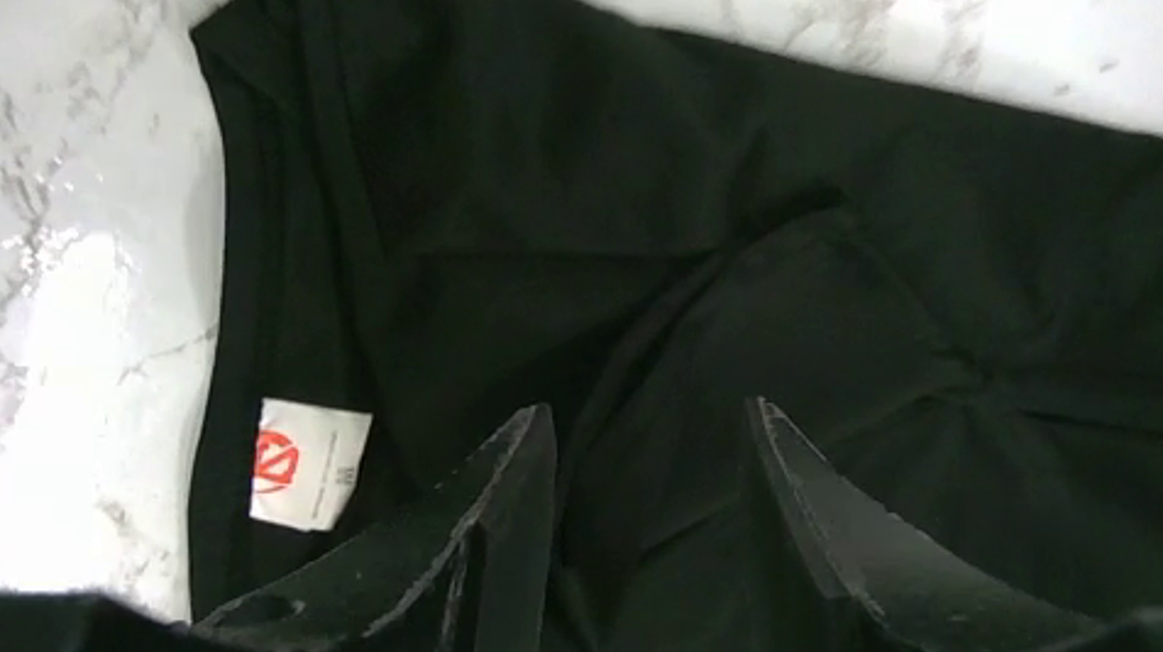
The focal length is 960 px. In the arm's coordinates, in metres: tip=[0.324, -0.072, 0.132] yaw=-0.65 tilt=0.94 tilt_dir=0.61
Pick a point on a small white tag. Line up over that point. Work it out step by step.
Small white tag: pixel (306, 443)
Where the gripper would land: (493, 385)
Error right in the picture: about -0.044 m
Error up in the picture: about -0.013 m
Picture right, in the arm's axes = (cos(yaw), sin(yaw)) = (cos(-0.65), sin(-0.65)) = (0.796, -0.605)
Picture up, in the arm's axes = (-sin(yaw), cos(yaw)) = (0.605, 0.796)
Move = error right * picture right + error up * picture up = -0.044 * (0.796, -0.605) + (-0.013) * (0.605, 0.796) = (-0.043, 0.016) m
Target = tip + move = (0.324, -0.072) + (-0.043, 0.016) = (0.281, -0.056) m
Distance to move = sqrt((-0.043)^2 + 0.016^2) = 0.046 m
Lined up to begin with (within 0.02 m)? 0.046 >= 0.02, so no
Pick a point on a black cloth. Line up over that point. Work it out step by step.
Black cloth: pixel (1098, 355)
Where the gripper would land: (493, 385)
Error right in the picture: about 0.210 m
Error up in the picture: about 0.003 m
Picture right, in the arm's axes = (cos(yaw), sin(yaw)) = (cos(-0.65), sin(-0.65)) = (0.796, -0.605)
Picture up, in the arm's axes = (-sin(yaw), cos(yaw)) = (0.605, 0.796)
Move = error right * picture right + error up * picture up = 0.210 * (0.796, -0.605) + 0.003 * (0.605, 0.796) = (0.169, -0.125) m
Target = tip + move = (0.324, -0.072) + (0.169, -0.125) = (0.493, -0.197) m
Distance to move = sqrt(0.169^2 + (-0.125)^2) = 0.210 m
Lined up to begin with (within 0.02 m)? 0.210 >= 0.02, so no
